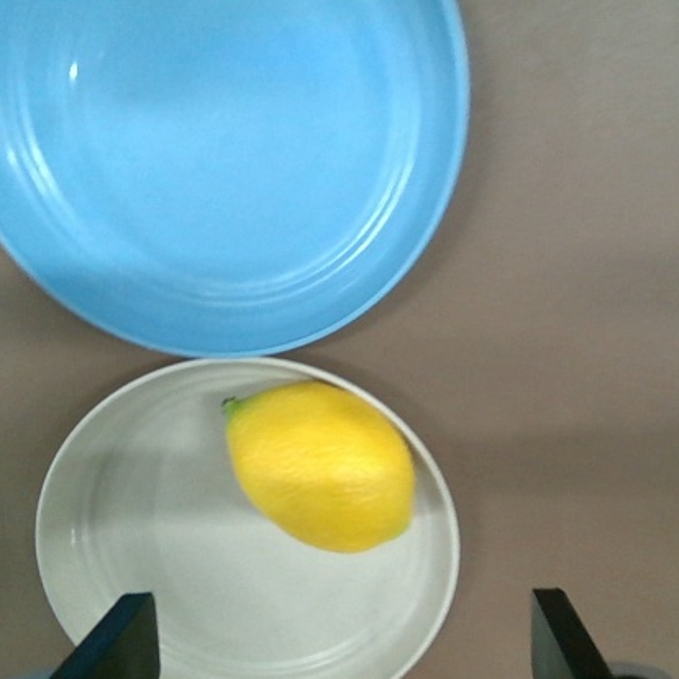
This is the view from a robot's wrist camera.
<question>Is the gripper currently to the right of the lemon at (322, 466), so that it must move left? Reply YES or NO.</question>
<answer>YES</answer>
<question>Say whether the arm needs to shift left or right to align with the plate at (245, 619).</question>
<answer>left</answer>
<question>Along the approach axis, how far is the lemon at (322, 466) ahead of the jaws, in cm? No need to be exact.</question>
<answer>9</answer>
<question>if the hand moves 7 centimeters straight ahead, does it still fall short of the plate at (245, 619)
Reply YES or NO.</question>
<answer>YES</answer>
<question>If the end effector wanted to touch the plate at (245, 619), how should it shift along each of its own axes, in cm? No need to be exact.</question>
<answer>left 6, down 9 and forward 16</answer>
